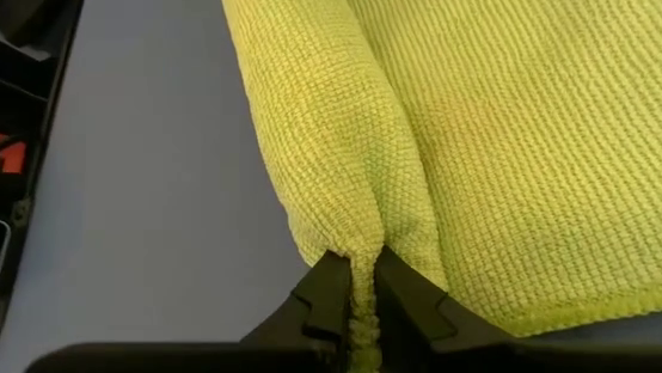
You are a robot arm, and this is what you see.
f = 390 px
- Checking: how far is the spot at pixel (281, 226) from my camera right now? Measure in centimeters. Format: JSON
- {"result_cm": 13.7}
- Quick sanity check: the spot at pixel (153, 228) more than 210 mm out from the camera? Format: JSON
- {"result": false}
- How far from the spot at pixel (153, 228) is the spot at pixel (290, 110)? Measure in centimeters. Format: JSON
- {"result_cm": 9.9}
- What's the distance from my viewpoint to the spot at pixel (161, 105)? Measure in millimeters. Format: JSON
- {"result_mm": 190}
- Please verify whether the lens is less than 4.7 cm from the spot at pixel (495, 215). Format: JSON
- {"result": false}
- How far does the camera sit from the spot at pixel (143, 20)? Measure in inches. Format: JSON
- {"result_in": 8.8}
